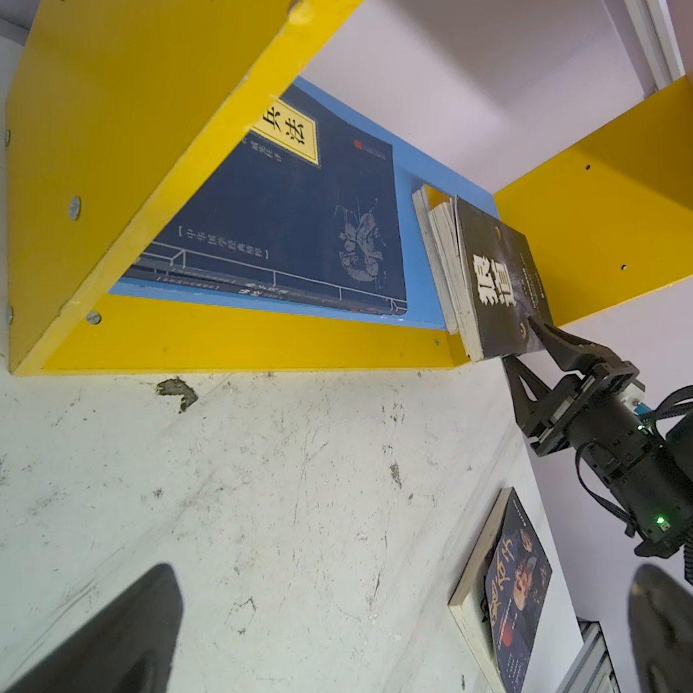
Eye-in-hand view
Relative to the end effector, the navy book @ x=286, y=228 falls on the left.
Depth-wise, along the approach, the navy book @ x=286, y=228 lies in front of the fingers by 7.9 inches.
